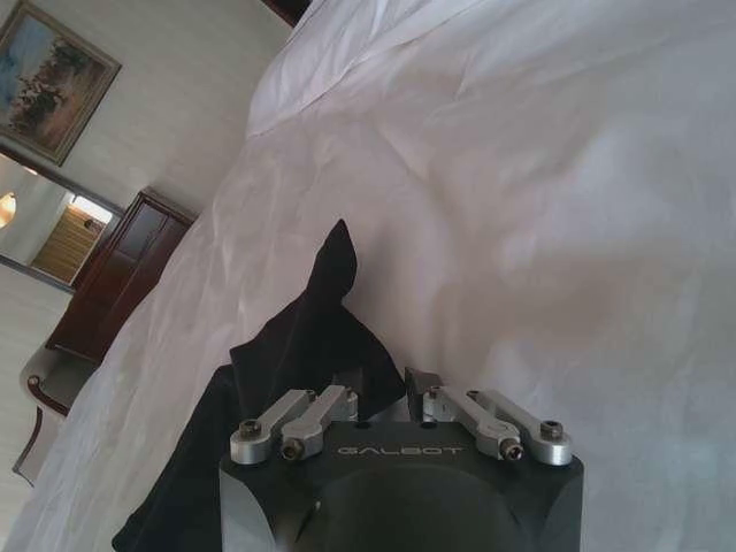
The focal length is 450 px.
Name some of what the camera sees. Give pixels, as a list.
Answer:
- dark fabric [304, 335]

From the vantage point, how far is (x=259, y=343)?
35.0 cm

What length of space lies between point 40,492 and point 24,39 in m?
2.947

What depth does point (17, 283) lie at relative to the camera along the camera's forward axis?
3.051 meters

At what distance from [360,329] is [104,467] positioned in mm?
557

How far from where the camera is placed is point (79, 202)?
10.026ft

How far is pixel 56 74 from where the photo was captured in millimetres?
2856

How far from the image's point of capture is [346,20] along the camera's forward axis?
23.38 inches

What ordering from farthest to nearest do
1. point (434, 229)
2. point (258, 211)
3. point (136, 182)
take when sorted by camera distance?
point (136, 182) → point (258, 211) → point (434, 229)

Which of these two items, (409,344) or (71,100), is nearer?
(409,344)

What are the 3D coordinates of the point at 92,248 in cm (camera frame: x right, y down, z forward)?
(-190.6, -21.2, 314.9)

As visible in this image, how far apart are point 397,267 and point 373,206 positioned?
7.3 cm

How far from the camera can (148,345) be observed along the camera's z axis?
896 mm

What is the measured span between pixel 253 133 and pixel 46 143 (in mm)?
2349

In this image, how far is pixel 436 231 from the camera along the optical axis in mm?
248

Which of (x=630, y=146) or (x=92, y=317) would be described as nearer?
(x=630, y=146)

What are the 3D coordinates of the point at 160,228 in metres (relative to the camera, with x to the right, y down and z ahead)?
(-1.304, -0.327, 2.885)

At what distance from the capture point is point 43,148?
9.595 ft
